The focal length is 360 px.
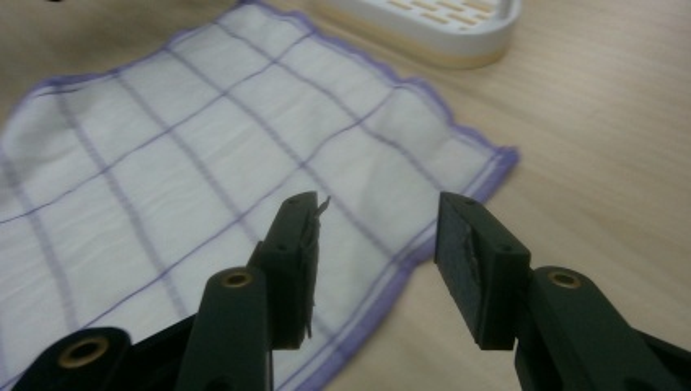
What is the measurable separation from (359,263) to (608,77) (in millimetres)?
189

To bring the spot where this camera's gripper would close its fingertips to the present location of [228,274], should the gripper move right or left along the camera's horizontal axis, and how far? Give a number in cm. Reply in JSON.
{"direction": "left", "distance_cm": 3.1}

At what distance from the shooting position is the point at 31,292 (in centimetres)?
18.3

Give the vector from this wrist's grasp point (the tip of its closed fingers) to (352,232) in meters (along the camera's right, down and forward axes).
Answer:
(-0.005, 0.012, 0.065)

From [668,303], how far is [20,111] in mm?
411

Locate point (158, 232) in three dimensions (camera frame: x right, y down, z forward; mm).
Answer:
(-101, 20, 192)

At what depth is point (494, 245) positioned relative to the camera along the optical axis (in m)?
0.07

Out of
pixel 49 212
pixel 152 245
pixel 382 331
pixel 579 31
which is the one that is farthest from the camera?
pixel 579 31

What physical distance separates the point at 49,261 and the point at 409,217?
19.6 centimetres

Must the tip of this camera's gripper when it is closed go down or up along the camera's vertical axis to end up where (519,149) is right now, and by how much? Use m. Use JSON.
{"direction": "up", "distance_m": 0.032}

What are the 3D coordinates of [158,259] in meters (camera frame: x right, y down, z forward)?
(-0.096, 0.034, 0.183)

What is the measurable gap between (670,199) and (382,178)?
0.447 ft

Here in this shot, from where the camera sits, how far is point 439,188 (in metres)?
0.18

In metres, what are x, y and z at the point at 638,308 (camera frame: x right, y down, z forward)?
(0.119, 0.046, 0.143)

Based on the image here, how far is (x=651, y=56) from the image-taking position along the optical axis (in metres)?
0.22

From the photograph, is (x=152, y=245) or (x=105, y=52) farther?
(x=105, y=52)

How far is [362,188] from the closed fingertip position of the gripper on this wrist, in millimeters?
79

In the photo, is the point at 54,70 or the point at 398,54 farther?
the point at 54,70

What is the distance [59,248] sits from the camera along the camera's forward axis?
0.20 metres

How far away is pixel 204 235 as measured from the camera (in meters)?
0.19

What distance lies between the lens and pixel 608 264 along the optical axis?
153 mm

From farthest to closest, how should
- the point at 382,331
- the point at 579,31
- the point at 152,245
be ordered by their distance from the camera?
the point at 579,31 → the point at 152,245 → the point at 382,331

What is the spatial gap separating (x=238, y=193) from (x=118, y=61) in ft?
0.62

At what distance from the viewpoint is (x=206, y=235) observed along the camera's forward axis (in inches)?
7.37

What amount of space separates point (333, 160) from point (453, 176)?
67 millimetres

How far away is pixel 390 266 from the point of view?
0.543 ft

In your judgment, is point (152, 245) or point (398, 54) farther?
point (398, 54)
